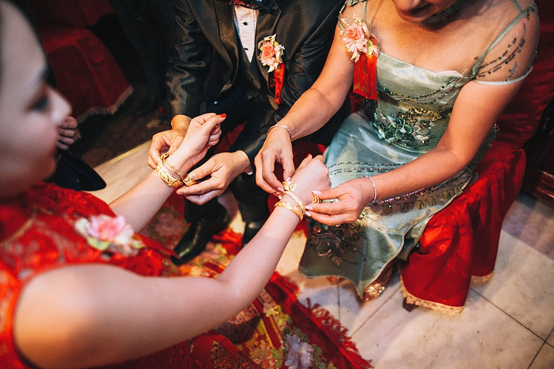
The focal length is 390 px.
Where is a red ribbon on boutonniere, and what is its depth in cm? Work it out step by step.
Location: (362, 57)
Opposite edges: (356, 20), (370, 98)
Span in the image = sqrt((370 - 356)^2 + (98 - 20)^2) = 79 px
True span ≈ 15.7 cm
Distance from the camera = focal length * true span / span in the image = 390 * 15.7 / 79 = 77.5 cm
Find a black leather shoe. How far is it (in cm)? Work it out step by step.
Location: (199, 236)
Opposite edges: (172, 262), (226, 210)
Span in the image = sqrt((226 - 172)^2 + (262 - 210)^2) = 75 px
True span ≈ 20.8 cm
Distance from the camera = focal length * true span / span in the image = 390 * 20.8 / 75 = 108.2 cm
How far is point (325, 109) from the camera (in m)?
0.846
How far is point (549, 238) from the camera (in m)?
1.060
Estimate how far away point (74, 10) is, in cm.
150.1
